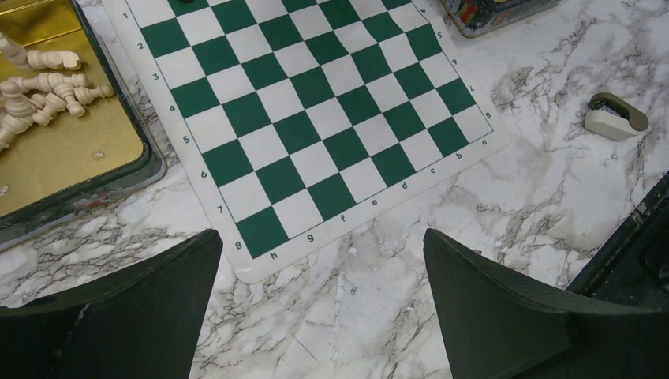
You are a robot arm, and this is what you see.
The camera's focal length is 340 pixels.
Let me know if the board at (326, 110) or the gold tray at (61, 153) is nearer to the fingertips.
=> the board
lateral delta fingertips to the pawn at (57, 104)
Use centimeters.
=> 23.6 centimeters left
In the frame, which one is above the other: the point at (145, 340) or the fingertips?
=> the fingertips
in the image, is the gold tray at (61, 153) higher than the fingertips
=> yes
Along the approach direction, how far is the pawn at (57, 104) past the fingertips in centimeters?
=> 17.0 centimeters
